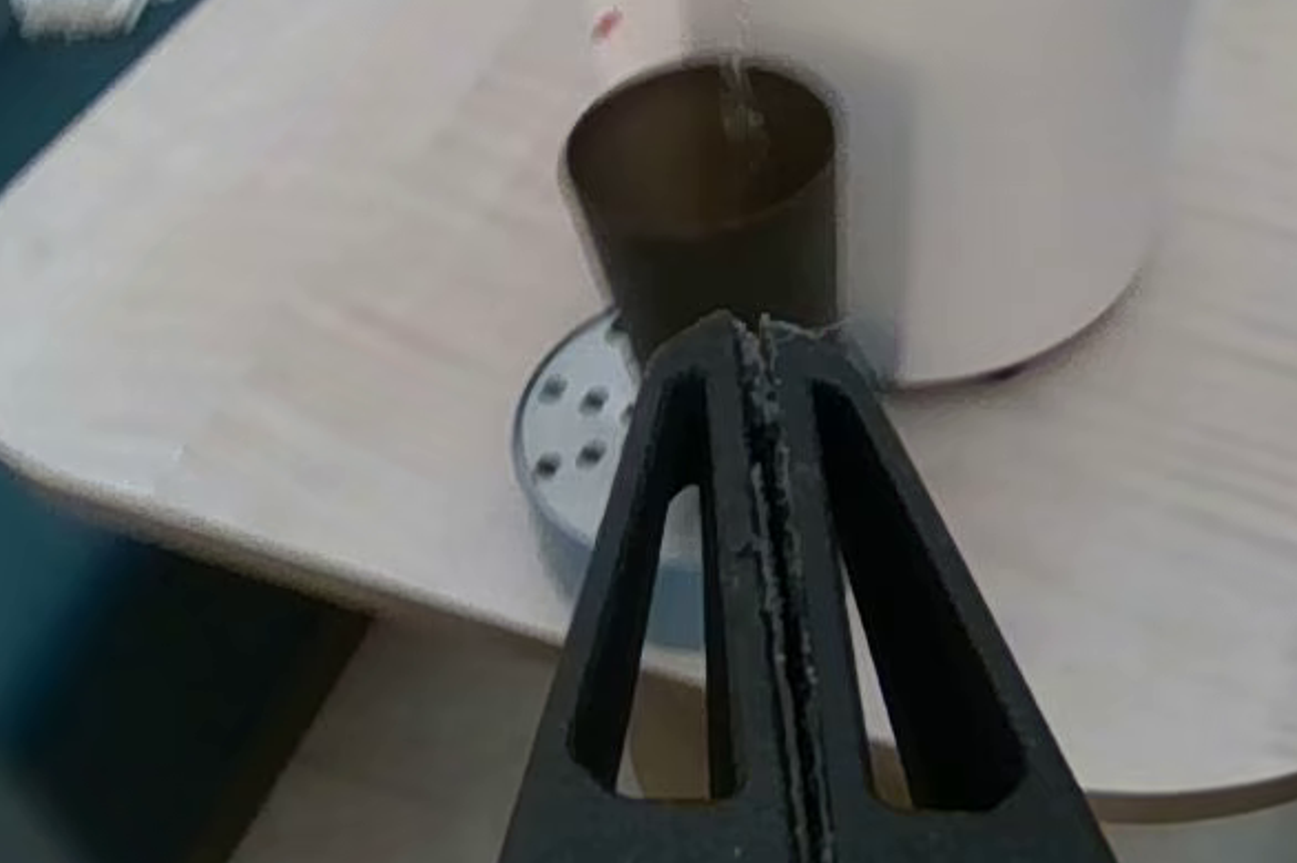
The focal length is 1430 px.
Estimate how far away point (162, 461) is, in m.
0.555
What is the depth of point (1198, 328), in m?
0.529
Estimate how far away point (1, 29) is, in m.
1.376
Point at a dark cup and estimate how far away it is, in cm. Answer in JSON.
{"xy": [693, 164], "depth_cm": 42.2}
